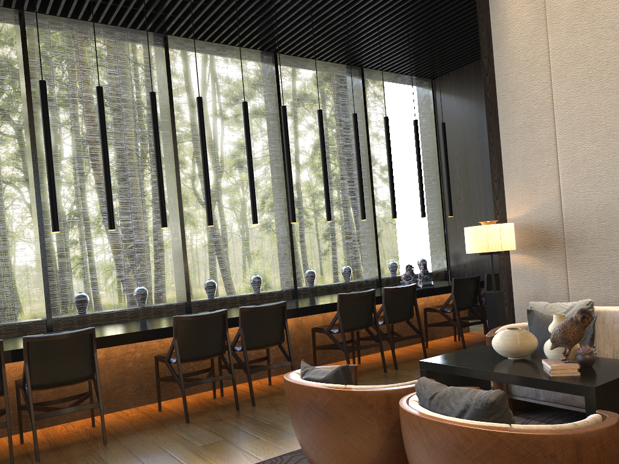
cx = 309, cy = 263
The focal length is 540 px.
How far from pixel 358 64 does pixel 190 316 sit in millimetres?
5173

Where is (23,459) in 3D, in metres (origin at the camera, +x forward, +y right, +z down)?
(3.59, -1.92, 1.31)

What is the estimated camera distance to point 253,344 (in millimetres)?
4587

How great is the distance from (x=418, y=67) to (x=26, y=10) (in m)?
5.35

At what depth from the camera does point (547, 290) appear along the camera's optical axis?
4145 mm

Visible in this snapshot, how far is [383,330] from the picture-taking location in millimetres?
6382

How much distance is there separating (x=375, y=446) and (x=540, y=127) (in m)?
2.93

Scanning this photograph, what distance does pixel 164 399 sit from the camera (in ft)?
16.0

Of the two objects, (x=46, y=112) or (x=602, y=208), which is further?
(x=46, y=112)

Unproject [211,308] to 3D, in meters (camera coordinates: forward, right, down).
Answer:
(6.51, -1.20, 0.54)

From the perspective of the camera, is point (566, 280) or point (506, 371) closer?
point (506, 371)

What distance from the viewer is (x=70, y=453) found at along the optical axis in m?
3.63

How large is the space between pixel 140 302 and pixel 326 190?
247cm

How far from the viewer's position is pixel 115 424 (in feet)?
13.9

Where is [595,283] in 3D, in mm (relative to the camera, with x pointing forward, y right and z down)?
(3836, 2052, 139)

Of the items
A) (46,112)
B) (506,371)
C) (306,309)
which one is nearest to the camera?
(506,371)

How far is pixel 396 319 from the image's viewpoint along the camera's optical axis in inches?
218

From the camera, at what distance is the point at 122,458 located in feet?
11.3

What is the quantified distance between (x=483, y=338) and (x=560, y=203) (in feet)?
9.86

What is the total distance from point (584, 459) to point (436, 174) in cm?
757

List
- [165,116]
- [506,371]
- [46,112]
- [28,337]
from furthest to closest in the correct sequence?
[165,116] > [46,112] > [28,337] > [506,371]

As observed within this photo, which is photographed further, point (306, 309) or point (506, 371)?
point (306, 309)

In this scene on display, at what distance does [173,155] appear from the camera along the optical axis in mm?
6269
